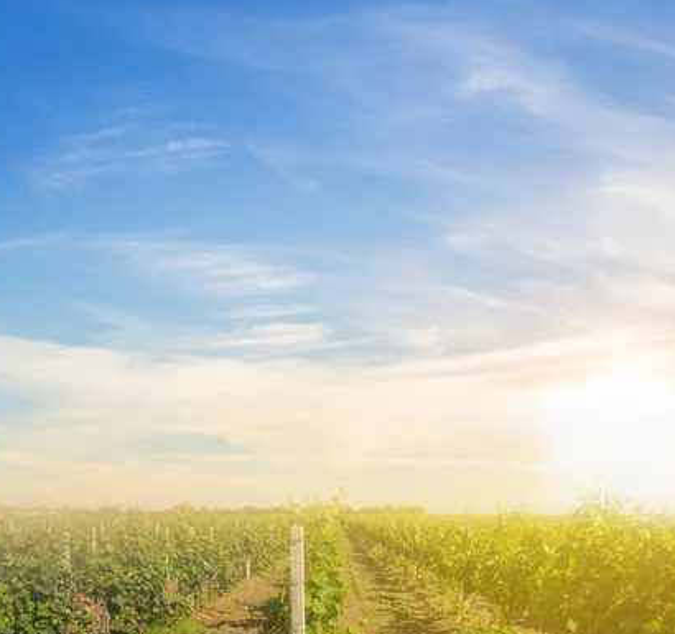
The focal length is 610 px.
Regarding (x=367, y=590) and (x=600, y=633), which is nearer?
(x=600, y=633)

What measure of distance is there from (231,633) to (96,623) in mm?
2766

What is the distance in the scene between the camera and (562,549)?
365 inches

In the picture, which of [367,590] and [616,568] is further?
[367,590]

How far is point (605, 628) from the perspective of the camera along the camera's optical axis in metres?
7.17

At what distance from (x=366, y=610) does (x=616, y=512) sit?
8862mm

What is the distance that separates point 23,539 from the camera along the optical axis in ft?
73.0

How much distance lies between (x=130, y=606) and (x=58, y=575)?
2.25 meters

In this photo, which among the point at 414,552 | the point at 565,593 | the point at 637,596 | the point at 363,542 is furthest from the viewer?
the point at 363,542

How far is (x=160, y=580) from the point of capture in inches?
514

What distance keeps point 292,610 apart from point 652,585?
4.11 meters

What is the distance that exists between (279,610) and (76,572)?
5374mm

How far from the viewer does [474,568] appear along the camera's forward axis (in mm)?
14518

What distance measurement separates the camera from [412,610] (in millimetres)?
15431

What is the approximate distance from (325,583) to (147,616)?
5423 mm

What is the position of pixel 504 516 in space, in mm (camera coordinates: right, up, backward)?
(4890, -5899, -17394)

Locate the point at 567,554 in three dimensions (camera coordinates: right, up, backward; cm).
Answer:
(346, -360, -891)

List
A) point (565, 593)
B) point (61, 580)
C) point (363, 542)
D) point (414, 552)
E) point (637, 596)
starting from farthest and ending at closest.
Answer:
point (363, 542) → point (414, 552) → point (61, 580) → point (565, 593) → point (637, 596)

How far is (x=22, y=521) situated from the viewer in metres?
43.3

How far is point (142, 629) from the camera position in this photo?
37.8 feet

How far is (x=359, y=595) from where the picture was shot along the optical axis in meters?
17.4

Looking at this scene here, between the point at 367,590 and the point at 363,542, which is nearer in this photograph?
the point at 367,590

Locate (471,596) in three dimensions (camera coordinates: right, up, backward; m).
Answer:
(4.02, -8.46, -17.71)
